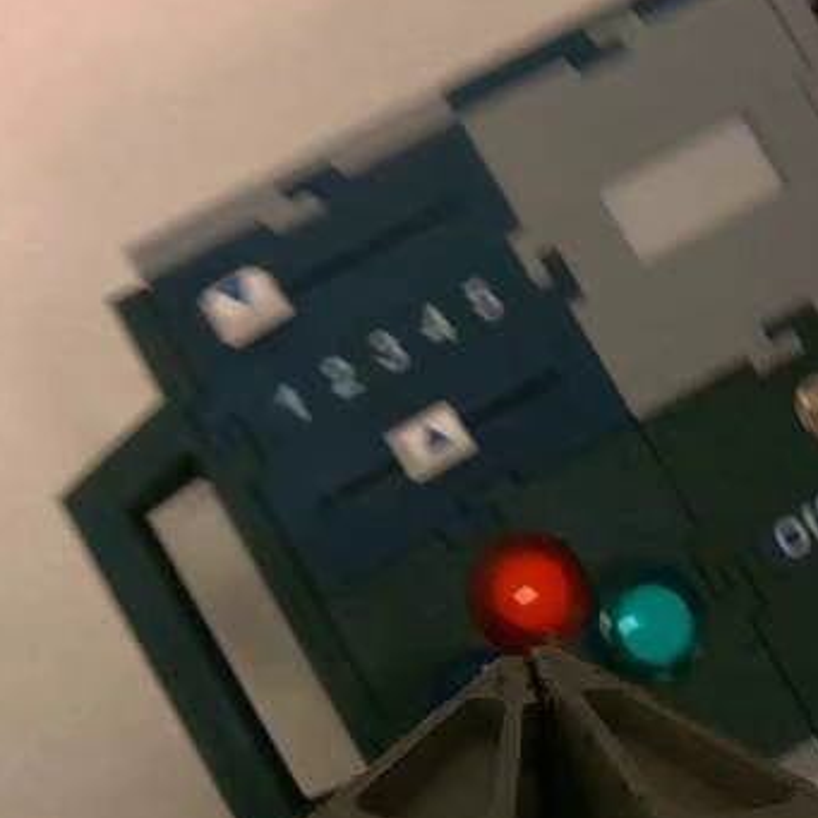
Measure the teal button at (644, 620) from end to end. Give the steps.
Physical span: about 2.6 cm
Endpoints: (616, 592), (686, 662)
Apparent span = sqrt((686 - 616)^2 + (662 - 592)^2) = 99 px
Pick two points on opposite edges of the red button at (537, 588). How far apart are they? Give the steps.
Physical span: about 3.0 cm
Endpoints: (477, 606), (585, 574)
Apparent span = sqrt((585 - 477)^2 + (606 - 574)^2) = 113 px
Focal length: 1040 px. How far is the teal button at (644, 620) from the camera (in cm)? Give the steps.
Distance from the camera = focal length * physical span / apparent span = 1040 * 2.6 / 99 = 27.3 cm
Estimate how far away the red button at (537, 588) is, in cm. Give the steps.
Distance from the camera = focal length * physical span / apparent span = 1040 * 3.0 / 113 = 27.6 cm
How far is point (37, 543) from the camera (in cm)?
36.2
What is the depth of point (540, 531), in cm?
28.5
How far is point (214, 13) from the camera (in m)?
0.382
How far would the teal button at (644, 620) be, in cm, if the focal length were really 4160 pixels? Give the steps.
Distance from the camera = focal length * physical span / apparent span = 4160 * 2.6 / 99 = 109.3 cm
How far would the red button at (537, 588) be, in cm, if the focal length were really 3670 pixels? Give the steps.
Distance from the camera = focal length * physical span / apparent span = 3670 * 3.0 / 113 = 97.4 cm
